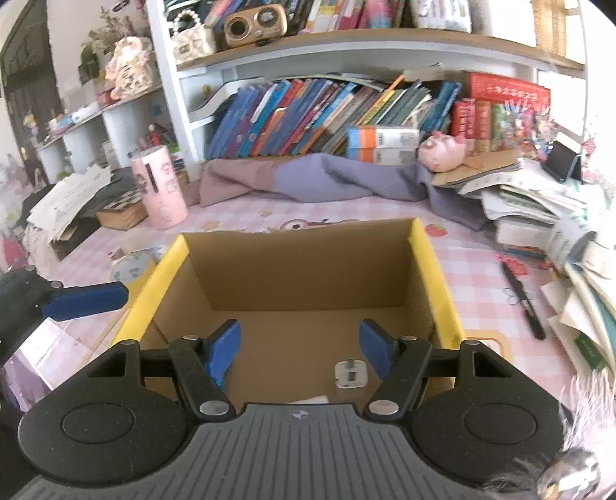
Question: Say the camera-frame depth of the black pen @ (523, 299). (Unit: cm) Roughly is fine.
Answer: ~28 centimeters

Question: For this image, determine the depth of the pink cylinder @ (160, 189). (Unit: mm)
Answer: ~514 millimeters

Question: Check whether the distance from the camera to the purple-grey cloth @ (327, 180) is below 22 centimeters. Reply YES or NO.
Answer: NO

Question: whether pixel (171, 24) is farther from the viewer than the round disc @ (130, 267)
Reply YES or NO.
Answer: YES

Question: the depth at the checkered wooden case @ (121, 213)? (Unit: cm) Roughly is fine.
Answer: ~57 centimeters

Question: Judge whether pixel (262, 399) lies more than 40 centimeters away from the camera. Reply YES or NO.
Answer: NO

